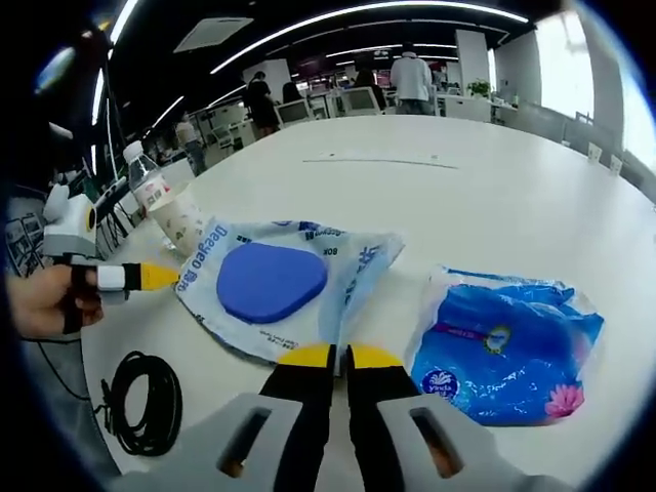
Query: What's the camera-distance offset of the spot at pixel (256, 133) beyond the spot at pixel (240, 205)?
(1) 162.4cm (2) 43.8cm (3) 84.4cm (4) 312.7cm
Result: 4
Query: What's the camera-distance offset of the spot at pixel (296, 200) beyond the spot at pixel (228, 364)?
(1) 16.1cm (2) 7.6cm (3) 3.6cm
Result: 1
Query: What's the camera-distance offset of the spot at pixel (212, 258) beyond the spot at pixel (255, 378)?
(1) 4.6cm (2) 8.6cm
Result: 2
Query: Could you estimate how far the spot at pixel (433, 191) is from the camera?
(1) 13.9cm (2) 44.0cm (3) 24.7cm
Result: 3
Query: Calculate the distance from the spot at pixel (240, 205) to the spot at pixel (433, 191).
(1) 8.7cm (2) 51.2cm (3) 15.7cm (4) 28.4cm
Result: 4
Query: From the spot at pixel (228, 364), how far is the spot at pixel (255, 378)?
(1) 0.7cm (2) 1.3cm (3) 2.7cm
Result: 3
